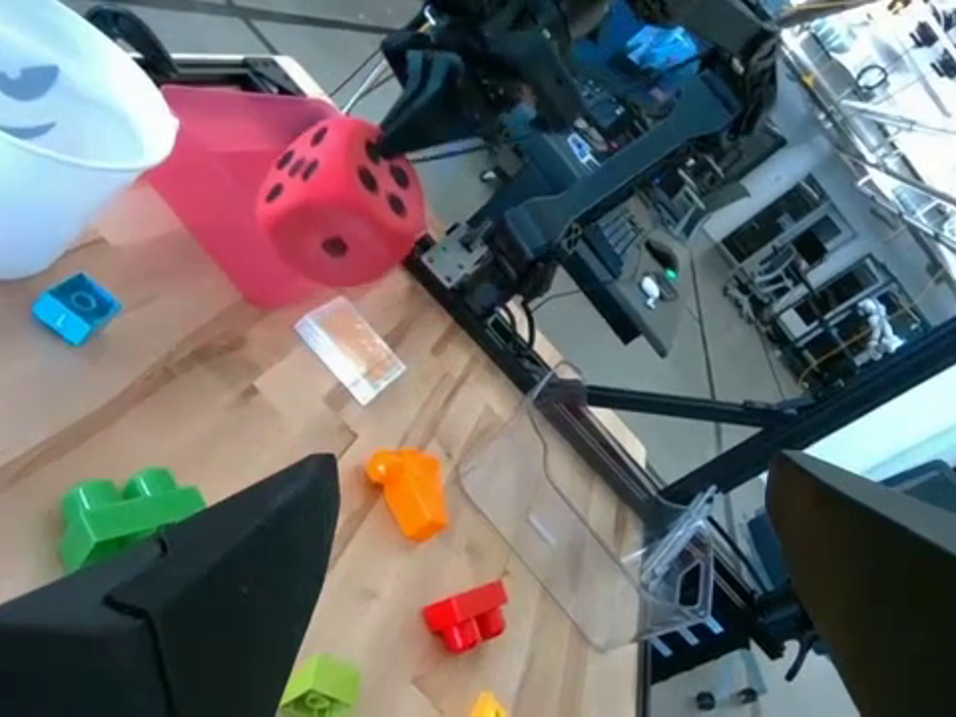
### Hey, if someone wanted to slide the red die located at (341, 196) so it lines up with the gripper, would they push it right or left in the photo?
Right.

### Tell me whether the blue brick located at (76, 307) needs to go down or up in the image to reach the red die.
Up.

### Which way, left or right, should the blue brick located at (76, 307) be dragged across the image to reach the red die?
Right.

